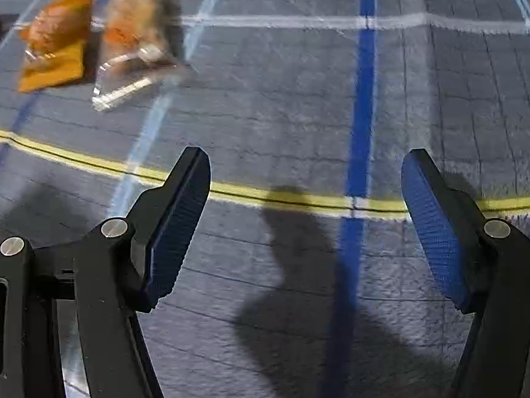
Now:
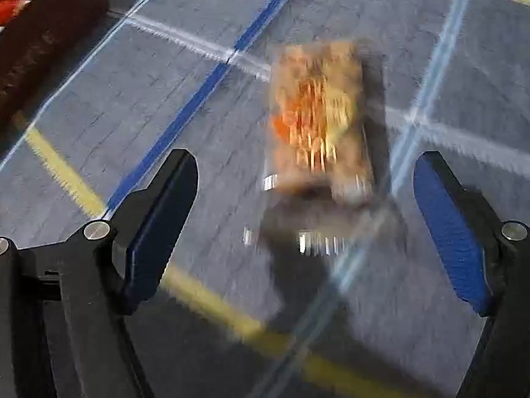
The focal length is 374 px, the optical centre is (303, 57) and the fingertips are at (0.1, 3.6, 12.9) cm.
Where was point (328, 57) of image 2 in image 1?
out of view
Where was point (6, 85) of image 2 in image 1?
out of view
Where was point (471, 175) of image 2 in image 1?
[238, 36]
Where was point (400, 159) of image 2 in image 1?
[190, 40]
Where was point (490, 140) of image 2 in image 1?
[254, 15]
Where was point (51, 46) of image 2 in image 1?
out of view
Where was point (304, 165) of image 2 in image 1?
[124, 50]
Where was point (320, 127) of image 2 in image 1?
[132, 28]
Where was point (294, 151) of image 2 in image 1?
[119, 46]
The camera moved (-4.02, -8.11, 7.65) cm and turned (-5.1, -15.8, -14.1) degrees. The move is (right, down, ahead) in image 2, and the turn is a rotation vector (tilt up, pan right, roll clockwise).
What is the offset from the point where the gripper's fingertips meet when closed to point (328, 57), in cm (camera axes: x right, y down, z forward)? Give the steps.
In image 1: out of view, so can't triangulate
Estimated depth: about 16.8 cm
Right of the camera = (x - centre x) * depth / focal length = (328 - 303) * 16.8 / 374 = 1.1 cm
Down from the camera = (y - centre y) * depth / focal length = (57 - 57) * 16.8 / 374 = 0.0 cm
From the fingertips = (right, down, depth) - fingertips = (1.1, 0.0, 16.8) - (0.1, 3.6, 12.9) = (1.0, -3.6, 3.9) cm
Between the fingers? no
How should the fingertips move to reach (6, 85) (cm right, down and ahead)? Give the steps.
In image 1: out of view, so can't triangulate
Estimated depth: about 19.3 cm
Right of the camera: about -20.1 cm
Down from the camera: about 1.9 cm
From the fingertips = (right, down, depth) - fingertips = (-20.1, 1.9, 19.3) - (0.1, 3.6, 12.9) = (-20.2, -1.7, 6.4) cm
Between the fingers? no
